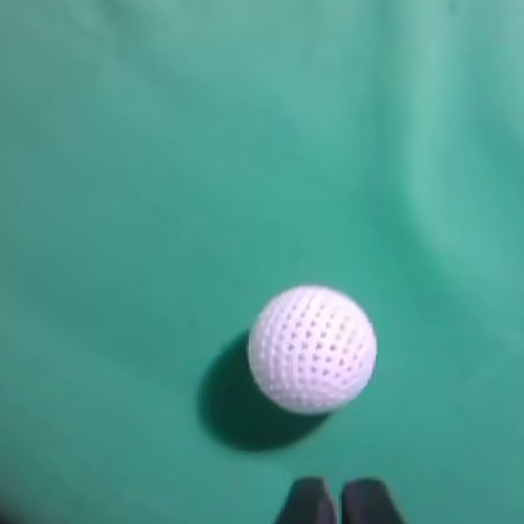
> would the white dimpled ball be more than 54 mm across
No
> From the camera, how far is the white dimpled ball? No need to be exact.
226 mm
